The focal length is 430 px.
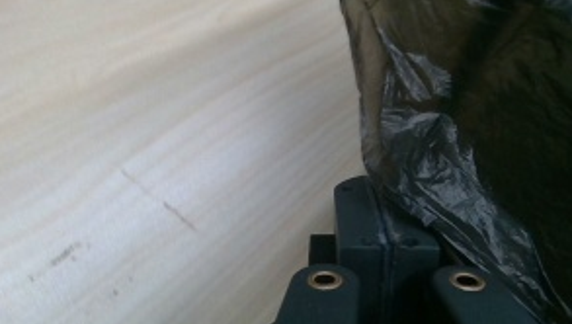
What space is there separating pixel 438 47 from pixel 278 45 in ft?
0.673

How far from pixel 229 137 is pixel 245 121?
0.60 inches

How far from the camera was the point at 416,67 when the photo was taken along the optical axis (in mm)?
107

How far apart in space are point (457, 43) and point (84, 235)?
0.534 ft

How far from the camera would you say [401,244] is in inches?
3.17

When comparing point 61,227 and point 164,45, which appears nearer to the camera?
point 61,227

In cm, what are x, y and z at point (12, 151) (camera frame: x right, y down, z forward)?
(-12.1, -0.4, 20.3)

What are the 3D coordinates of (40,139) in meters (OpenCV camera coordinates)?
(-0.113, -0.010, 0.209)

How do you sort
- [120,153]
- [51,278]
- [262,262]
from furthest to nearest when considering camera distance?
[120,153], [262,262], [51,278]

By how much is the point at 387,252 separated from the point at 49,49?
0.766 ft

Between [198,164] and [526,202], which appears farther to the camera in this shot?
[198,164]

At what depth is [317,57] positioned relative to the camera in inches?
11.68

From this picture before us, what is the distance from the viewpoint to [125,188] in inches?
7.97

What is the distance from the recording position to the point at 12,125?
8.29 inches

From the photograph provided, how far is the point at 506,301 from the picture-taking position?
0.205 ft

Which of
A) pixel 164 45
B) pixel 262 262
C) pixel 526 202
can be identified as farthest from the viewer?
pixel 164 45

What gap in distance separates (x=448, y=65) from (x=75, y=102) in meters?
0.193

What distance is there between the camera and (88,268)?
17.6 centimetres

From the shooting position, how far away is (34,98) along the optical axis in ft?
0.730

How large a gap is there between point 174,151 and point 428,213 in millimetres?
157

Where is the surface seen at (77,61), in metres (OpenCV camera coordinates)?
(-0.112, -0.054, 0.245)

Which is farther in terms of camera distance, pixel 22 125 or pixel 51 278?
pixel 22 125

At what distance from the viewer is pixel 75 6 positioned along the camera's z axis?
0.890ft
